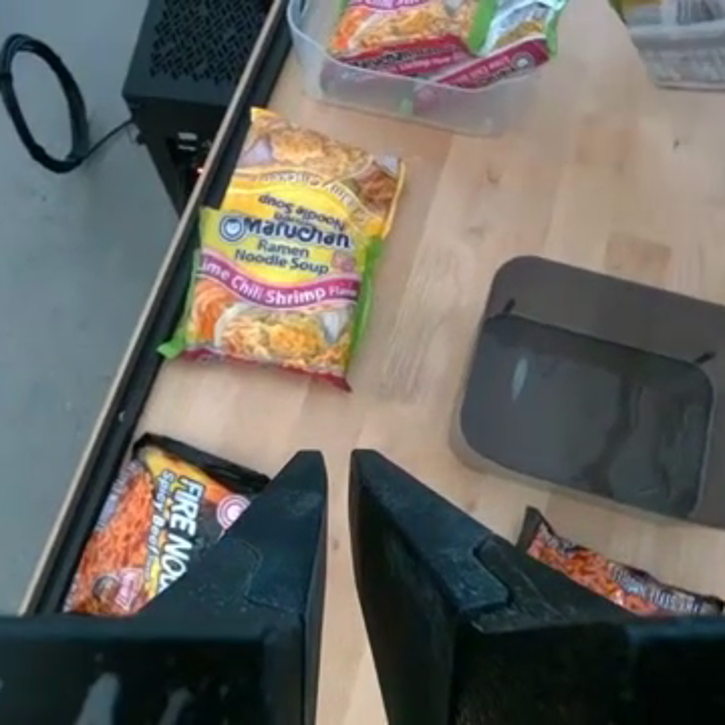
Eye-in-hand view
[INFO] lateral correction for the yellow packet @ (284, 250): 0.6 in left
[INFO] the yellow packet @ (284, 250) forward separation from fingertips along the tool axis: 14.7 in
